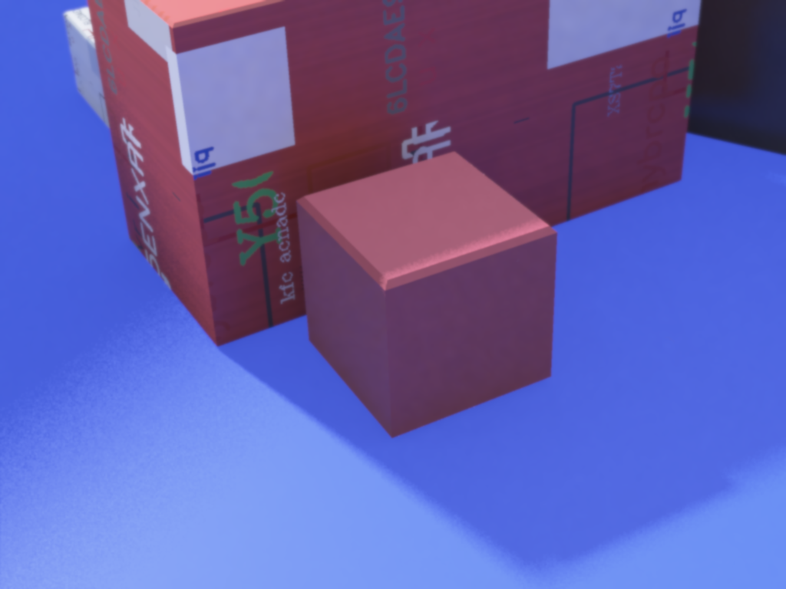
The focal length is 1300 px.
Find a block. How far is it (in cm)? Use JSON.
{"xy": [427, 290], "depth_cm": 29.3}
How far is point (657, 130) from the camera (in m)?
0.391
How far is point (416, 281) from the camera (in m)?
0.290
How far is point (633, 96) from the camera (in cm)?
37.9
